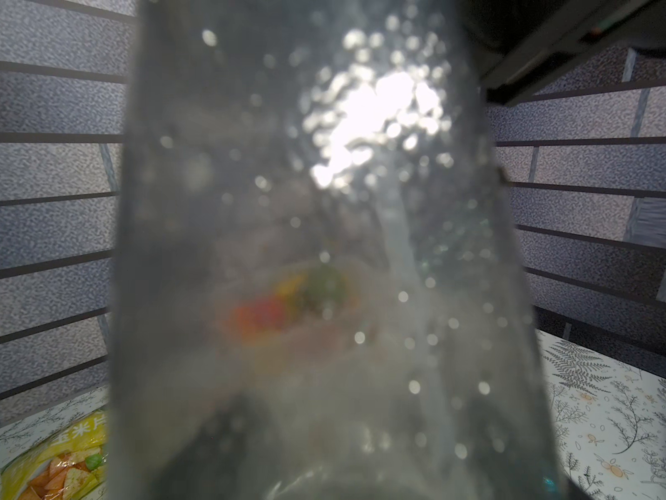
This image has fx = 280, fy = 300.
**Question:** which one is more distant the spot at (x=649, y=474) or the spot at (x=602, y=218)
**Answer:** The spot at (x=602, y=218)

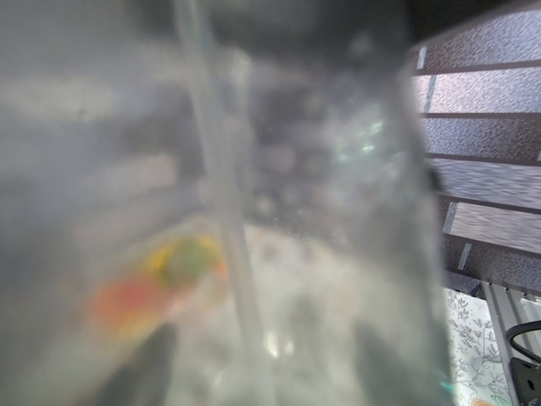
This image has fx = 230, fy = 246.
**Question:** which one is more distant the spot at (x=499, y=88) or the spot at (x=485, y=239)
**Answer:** The spot at (x=485, y=239)

